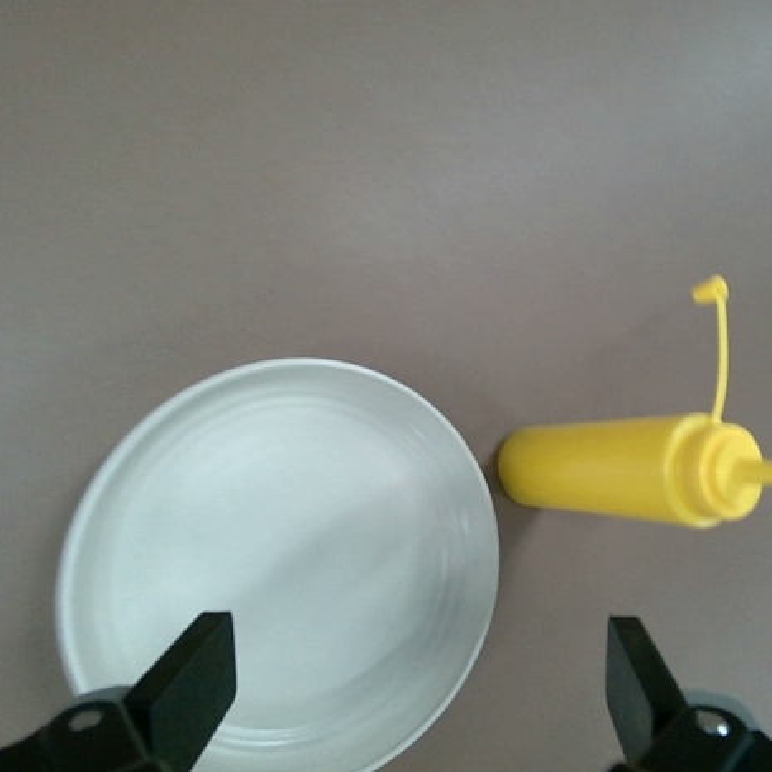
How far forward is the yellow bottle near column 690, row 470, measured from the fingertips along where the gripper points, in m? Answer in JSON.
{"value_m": 0.097}
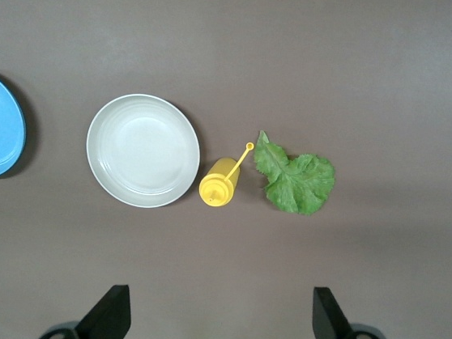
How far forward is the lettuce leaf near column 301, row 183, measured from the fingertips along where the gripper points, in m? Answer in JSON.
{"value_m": 0.385}
